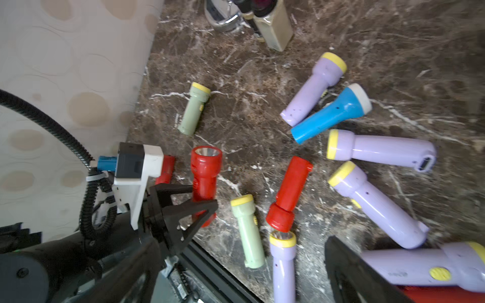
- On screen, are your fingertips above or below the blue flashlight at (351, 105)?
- below
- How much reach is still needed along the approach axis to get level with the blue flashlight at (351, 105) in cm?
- 18.9 cm
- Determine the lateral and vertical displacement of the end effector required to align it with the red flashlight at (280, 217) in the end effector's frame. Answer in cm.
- 6.4 cm right and 13.2 cm down
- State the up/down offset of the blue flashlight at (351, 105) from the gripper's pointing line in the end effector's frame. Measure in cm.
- 3.2 cm up
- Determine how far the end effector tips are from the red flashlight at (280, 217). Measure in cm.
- 20.7 cm
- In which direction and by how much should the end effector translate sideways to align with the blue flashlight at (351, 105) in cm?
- 15.9 cm right
